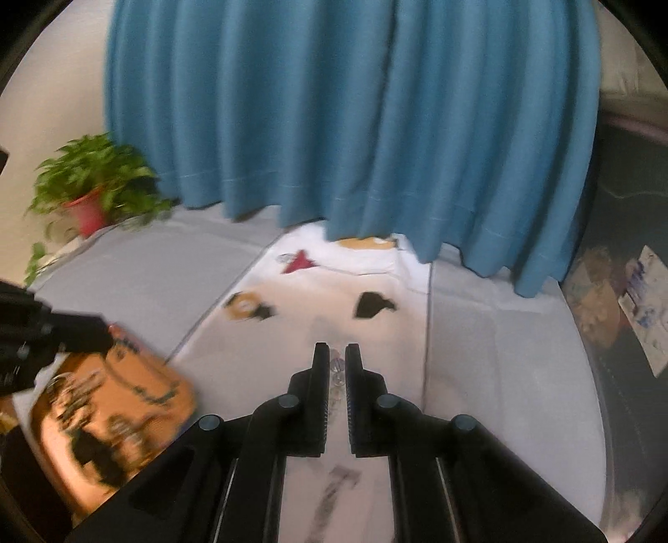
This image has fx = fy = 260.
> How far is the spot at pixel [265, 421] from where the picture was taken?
69 millimeters
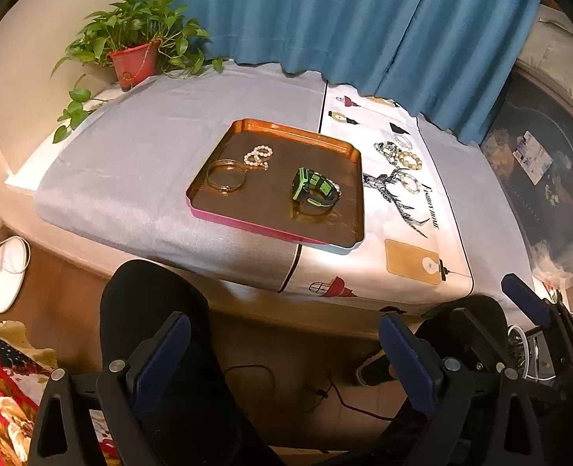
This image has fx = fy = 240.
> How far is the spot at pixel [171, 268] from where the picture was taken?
355 millimeters
